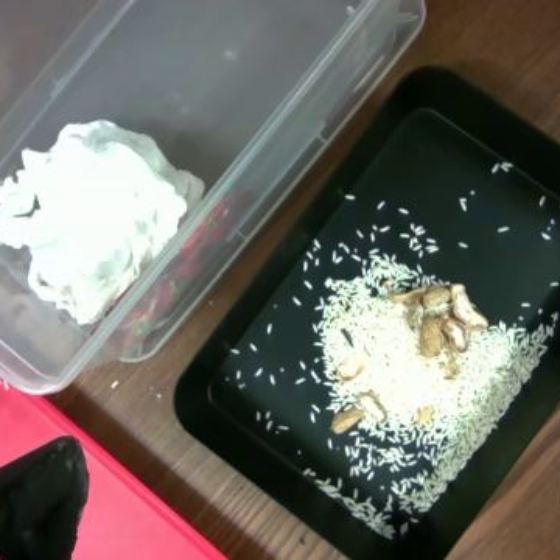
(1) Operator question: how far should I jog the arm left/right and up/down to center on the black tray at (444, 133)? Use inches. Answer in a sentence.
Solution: Getting the TCP in line with the black tray at (444, 133) takes 3.0 inches right and 0.8 inches up.
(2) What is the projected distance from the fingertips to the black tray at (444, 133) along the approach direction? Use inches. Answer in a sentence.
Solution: Along the tool axis, the black tray at (444, 133) sits beyond the tool tip by 10.9 inches.
